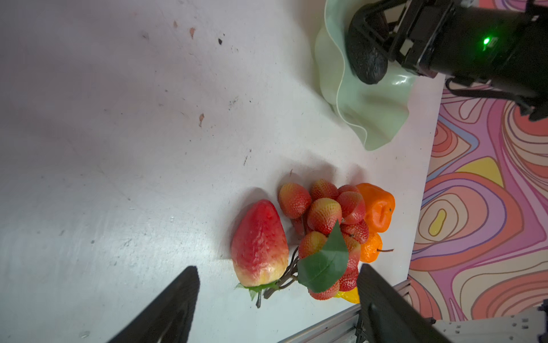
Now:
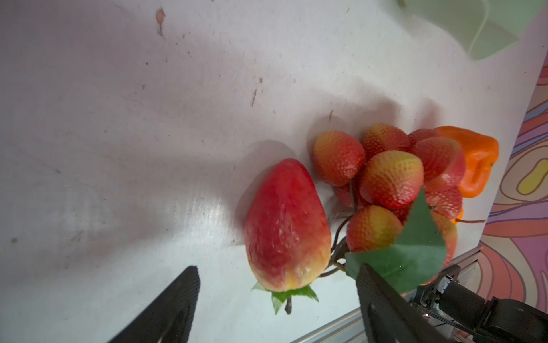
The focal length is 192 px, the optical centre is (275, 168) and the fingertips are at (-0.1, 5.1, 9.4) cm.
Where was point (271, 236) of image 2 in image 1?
[252, 247]
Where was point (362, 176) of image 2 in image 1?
[308, 213]
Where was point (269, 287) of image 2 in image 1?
[248, 282]
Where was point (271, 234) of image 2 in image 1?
[252, 245]
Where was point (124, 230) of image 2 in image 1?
[155, 240]
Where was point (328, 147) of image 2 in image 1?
[288, 193]
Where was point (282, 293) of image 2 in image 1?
[256, 287]
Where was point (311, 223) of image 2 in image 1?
[276, 240]
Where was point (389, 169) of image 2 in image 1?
[322, 208]
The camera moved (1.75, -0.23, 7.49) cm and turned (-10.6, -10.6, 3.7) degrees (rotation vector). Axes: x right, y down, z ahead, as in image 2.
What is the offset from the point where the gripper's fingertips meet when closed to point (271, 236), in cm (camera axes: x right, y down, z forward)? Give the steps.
Match in image 1: (252, 247)
Lens distortion: small, but non-square pixels can throw off triangulation
Depth by eye ≈ 10.4 cm
Right of the camera ≈ -0.2 cm
Down from the camera ≈ 3.5 cm
From the fingertips = (right, down, depth) − fingertips = (-0.2, 3.5, 10.4) − (-0.1, 5.1, 9.4) = (-0.1, -1.6, 1.0) cm
Between the fingers? no
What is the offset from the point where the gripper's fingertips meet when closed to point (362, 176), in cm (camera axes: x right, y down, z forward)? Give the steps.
Match in image 1: (308, 213)
Lens distortion: small
Without the rotation = (308, 213) rotated by (10.6, 10.6, -3.7) degrees = (347, 175)
Shift in x = 347 − 362 = -15 px
Pixels from centre = 347 − 275 = 72 px
Depth = (focal length × move right − pixels from centre × move ahead) ÷ shift = (192 × 1.75 − 72 × 7.49) ÷ (-15) = (336 − 539.28) ÷ (-15) = -203.28 ÷ (-15) = 13.6 cm
Right of the camera = (x − centre x) × depth ÷ focal length = (362 − 275) × 13.6 ÷ 192 = 6.2 cm
Down from the camera = (y − centre y) × depth ÷ focal length = (176 − 168) × 13.6 ÷ 192 = 0.6 cm
From the fingertips = (right, down, depth) − fingertips = (6.2, 0.6, 13.6) − (-0.1, 5.1, 9.4) = (6.3, -4.5, 4.2) cm
Between the fingers? no
